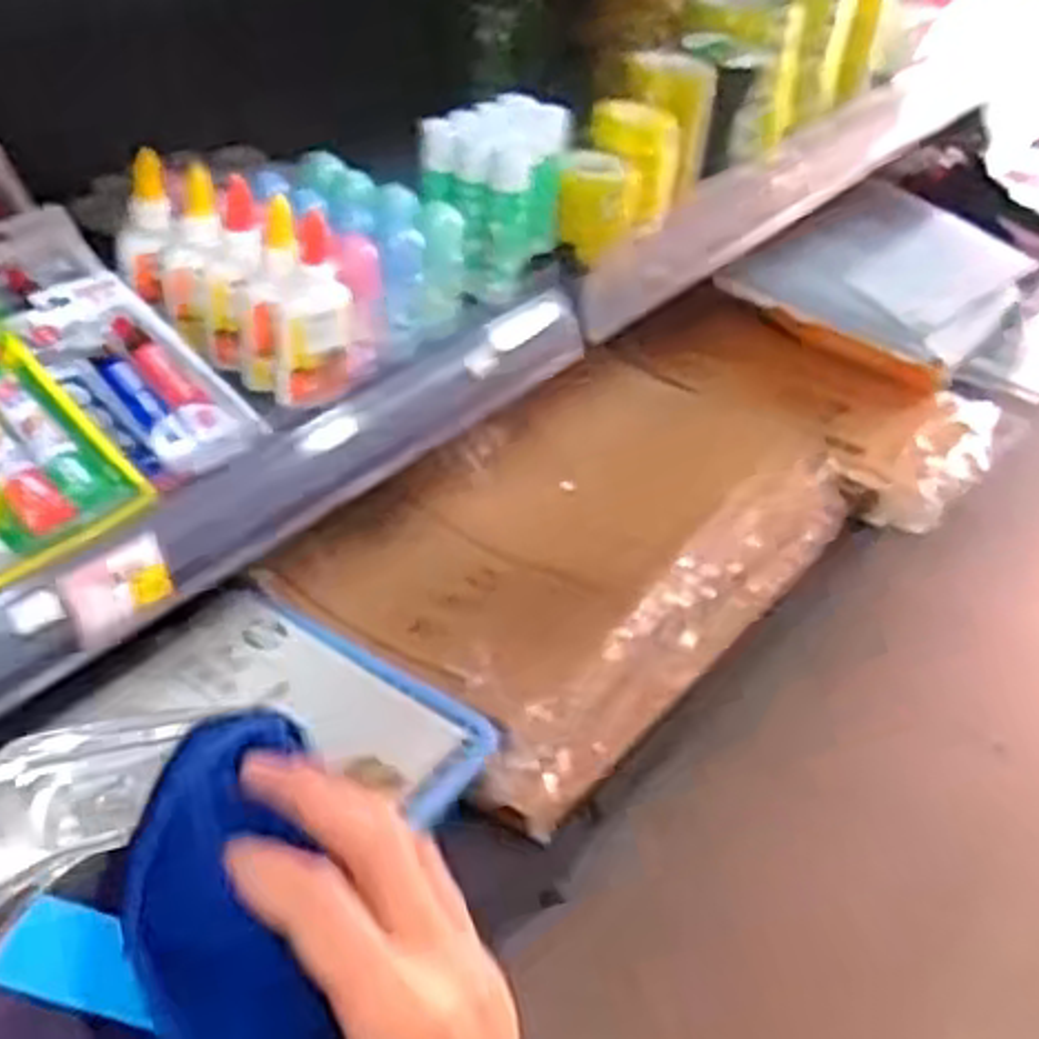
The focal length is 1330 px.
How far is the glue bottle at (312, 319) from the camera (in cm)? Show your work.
Endpoints: (317, 210), (315, 403)
True size ≈ 9.7 cm
Apparent size = √((317 − 315)² + (403 − 210)²) = 193 px
Distance = focal length × true size / apparent size = 1330 × 9.7 / 193 = 66.8 cm
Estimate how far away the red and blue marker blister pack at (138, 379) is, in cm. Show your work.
Endpoints: (43, 289), (219, 465)
True size ≈ 12.3 cm
Apparent size = √((219 − 43)² + (465 − 289)²) = 249 px
Distance = focal length × true size / apparent size = 1330 × 12.3 / 249 = 65.7 cm
